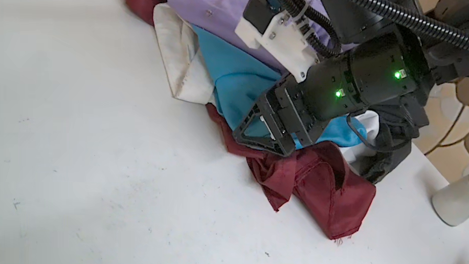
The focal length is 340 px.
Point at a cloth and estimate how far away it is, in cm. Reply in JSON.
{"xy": [314, 174], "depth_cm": 45.1}
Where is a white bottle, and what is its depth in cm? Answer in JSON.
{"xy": [457, 201], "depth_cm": 58.7}
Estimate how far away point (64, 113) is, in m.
0.354
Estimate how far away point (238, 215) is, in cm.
39.1
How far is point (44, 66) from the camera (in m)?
0.375
